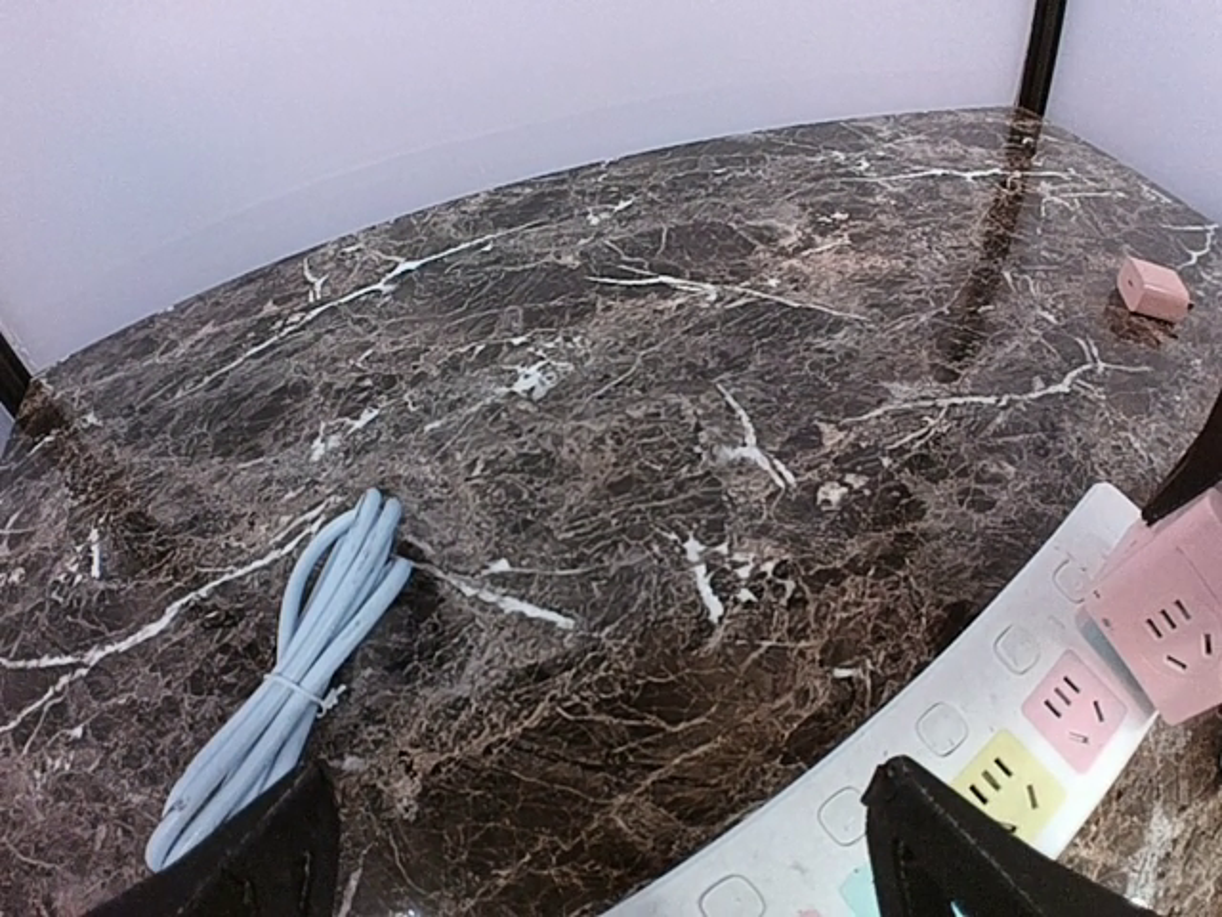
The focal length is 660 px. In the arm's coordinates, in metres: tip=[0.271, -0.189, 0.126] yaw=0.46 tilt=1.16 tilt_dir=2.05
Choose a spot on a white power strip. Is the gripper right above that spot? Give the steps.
White power strip: at (1024, 717)
Going straight down, the gripper lands at: (632, 880)
Offset right in the picture ≈ 0.129 m
Offset up in the picture ≈ 0.030 m
Picture right, in the arm's axes = (cos(yaw), sin(yaw)) = (cos(0.46), sin(0.46)) = (0.896, 0.444)
Picture up, in the arm's axes = (-sin(yaw), cos(yaw)) = (-0.444, 0.896)
Move = offset right × picture right + offset up × picture up = 0.129 × (0.896, 0.444) + 0.030 × (-0.444, 0.896) = (0.102, 0.084) m
New position = tip + move = (0.271, -0.189) + (0.102, 0.084) = (0.373, -0.105) m
Length of the move = √(0.102² + 0.084²) = 0.132 m
Lined up (within 0.02 m)? 0.132 ≥ 0.02, so no
